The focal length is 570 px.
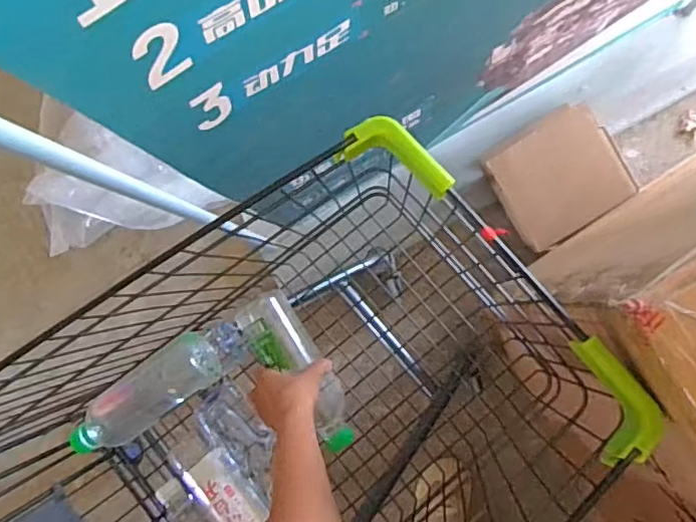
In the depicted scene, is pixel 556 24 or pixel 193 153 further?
pixel 556 24

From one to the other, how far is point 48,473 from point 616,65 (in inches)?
43.93

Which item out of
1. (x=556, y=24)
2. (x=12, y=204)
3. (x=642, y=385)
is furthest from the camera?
(x=12, y=204)

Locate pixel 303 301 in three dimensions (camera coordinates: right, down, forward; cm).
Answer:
(-5.5, 5.0, 70.4)

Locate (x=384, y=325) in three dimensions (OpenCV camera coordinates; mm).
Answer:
(43, 79, 704)

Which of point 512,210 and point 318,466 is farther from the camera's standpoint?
point 512,210

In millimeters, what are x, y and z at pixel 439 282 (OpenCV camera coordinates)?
(106, 25, 681)

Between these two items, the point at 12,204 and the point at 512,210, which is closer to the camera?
the point at 512,210

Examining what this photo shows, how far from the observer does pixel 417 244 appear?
682 mm

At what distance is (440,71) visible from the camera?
0.738 m

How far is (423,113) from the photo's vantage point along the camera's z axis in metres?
0.847

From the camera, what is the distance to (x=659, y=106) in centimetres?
111.3

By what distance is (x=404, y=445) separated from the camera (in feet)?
2.294

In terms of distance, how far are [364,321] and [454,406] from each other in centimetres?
14.4

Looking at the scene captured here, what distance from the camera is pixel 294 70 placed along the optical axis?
513 mm

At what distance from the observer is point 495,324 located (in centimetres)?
66.7

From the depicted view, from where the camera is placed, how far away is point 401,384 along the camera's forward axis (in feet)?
2.301

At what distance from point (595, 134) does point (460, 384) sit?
0.552 meters

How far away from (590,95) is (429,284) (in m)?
0.629

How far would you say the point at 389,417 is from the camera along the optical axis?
2.306ft

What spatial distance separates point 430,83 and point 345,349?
362 millimetres

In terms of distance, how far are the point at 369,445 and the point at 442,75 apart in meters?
0.478

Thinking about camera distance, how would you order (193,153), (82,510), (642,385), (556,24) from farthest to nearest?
(556,24) → (82,510) → (193,153) → (642,385)
